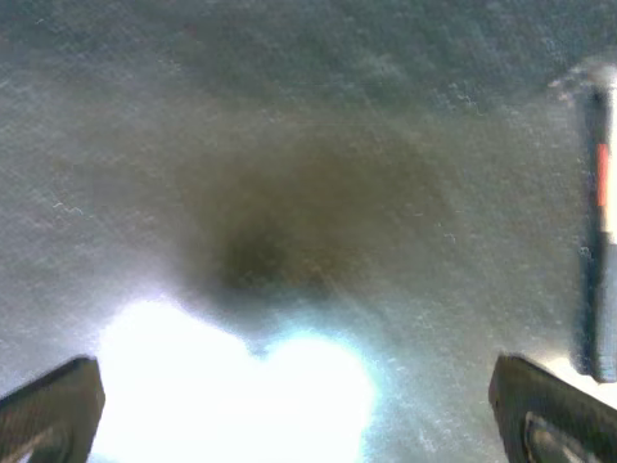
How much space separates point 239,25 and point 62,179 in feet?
0.42

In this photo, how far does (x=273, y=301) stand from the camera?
0.22m

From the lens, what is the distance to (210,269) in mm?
220

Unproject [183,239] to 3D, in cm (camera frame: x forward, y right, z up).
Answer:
(22.1, -6.6, -0.4)

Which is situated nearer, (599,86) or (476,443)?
(476,443)

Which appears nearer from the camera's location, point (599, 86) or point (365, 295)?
point (365, 295)

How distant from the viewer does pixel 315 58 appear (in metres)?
0.24

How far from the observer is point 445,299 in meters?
0.23

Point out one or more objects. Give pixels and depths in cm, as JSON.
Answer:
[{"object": "blurred hammer", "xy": [608, 219], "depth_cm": 24.6}]

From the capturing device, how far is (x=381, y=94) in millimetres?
239

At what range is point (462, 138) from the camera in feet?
0.79

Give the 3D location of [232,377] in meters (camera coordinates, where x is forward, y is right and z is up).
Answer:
(0.216, -0.040, -0.076)

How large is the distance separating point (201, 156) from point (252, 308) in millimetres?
86

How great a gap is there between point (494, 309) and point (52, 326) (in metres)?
0.23

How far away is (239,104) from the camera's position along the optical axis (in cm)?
23.0

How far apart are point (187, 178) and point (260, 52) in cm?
8.1

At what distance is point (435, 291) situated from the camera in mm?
232
